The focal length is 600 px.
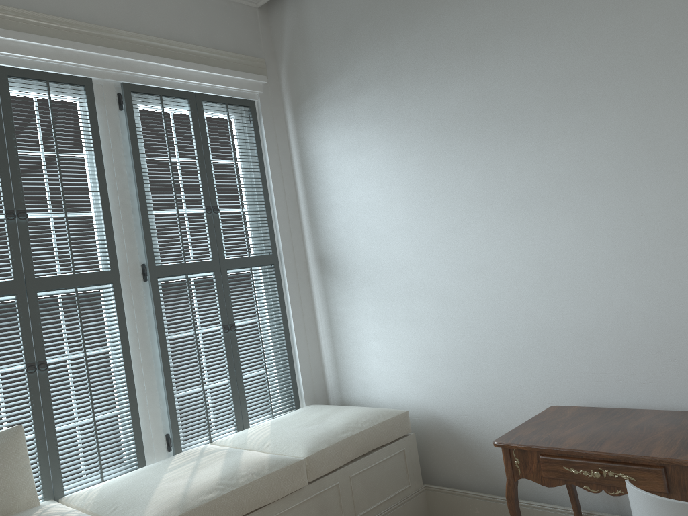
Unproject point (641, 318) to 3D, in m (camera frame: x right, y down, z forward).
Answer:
(1.24, 0.25, 2.47)

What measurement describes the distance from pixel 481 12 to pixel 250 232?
1.78 meters

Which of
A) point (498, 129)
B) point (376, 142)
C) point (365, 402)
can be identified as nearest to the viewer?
point (498, 129)

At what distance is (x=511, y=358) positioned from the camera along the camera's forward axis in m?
2.90

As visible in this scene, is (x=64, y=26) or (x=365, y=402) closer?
(x=64, y=26)

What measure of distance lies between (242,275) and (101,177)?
0.94 metres

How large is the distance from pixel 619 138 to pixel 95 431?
265 centimetres

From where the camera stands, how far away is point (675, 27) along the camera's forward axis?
90.6 inches

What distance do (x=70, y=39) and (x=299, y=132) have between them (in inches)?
55.0

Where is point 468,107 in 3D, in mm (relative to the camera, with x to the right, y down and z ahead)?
(616, -746, 2947)

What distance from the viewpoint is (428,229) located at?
3.17 m

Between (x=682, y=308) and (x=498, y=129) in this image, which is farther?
(x=498, y=129)

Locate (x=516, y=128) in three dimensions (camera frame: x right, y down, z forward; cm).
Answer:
(81, -60, 278)

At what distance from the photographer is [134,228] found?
10.1ft

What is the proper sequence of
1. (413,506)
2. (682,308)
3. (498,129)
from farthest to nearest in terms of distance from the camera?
(413,506)
(498,129)
(682,308)

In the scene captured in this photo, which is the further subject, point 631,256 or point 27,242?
point 27,242

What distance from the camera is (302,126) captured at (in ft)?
12.4

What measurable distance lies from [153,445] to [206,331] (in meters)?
0.63

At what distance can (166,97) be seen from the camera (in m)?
3.25

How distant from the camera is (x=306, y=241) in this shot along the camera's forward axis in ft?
12.6

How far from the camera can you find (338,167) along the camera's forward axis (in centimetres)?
358

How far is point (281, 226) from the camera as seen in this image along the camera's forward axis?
375 cm

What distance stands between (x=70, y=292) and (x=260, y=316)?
1.11 m
